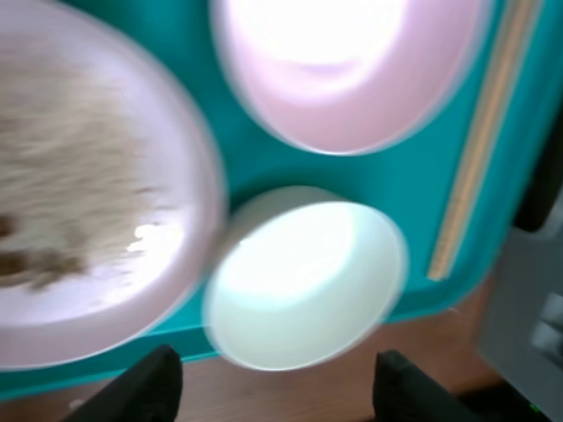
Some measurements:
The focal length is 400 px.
- In image terms, is the needed movement of the teal tray at [396, 179] to the left or to the right to align it with the gripper?
= left
- What horizontal direction, left or right, takes the bowl at [306, 283] to the teal tray at [396, 179] in this picture?
= right
- When the bowl at [306, 283] is moved to the teal tray at [396, 179], is the motion up or down in the image?
= up
